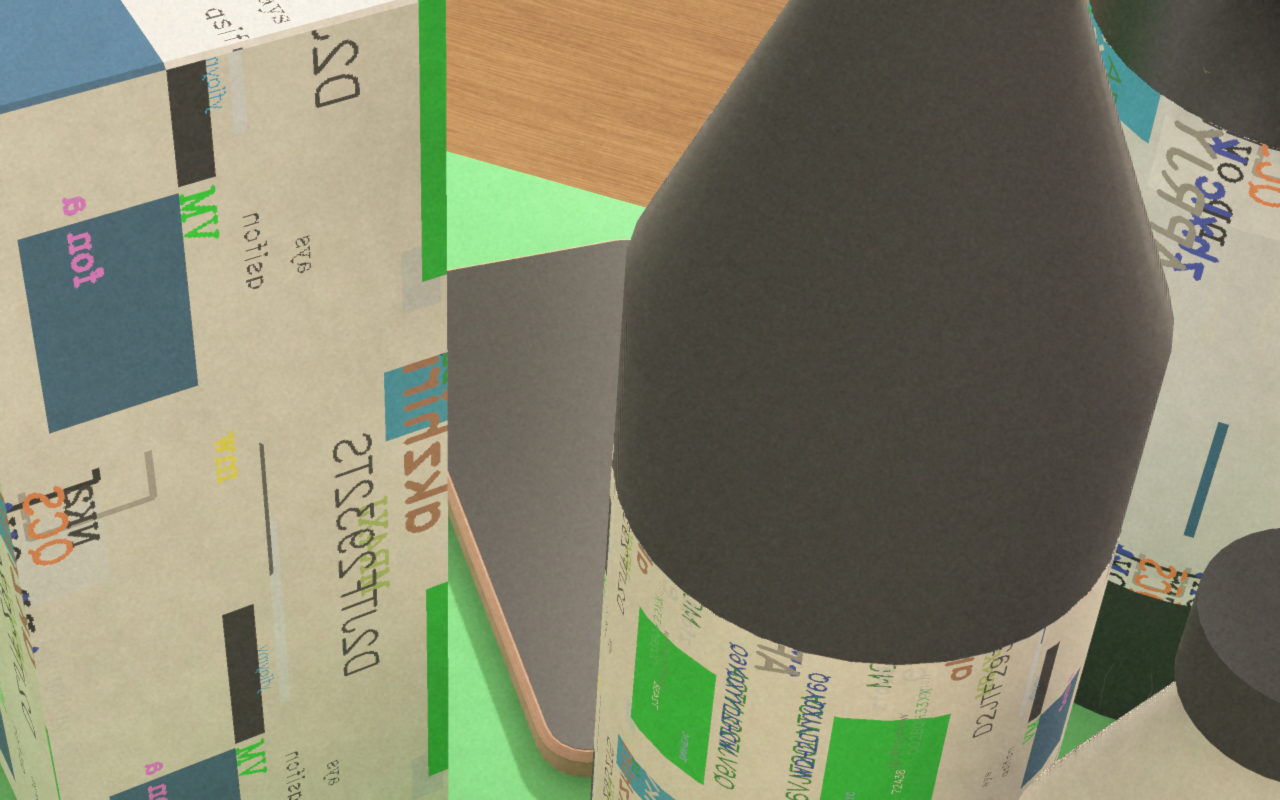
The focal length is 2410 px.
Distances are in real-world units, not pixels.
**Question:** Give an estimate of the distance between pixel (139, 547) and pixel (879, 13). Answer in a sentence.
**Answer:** Pixel (879, 13) lies at a distance from pixel (139, 547) of about 0.169 meters.

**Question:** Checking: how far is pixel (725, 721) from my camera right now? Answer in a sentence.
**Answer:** From where the picture was taken, pixel (725, 721) is about 0.349 meters away.

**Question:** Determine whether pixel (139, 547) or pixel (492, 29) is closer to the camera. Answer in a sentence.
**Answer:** Of the two, pixel (139, 547) and pixel (492, 29), the one nearest the camera is pixel (139, 547).

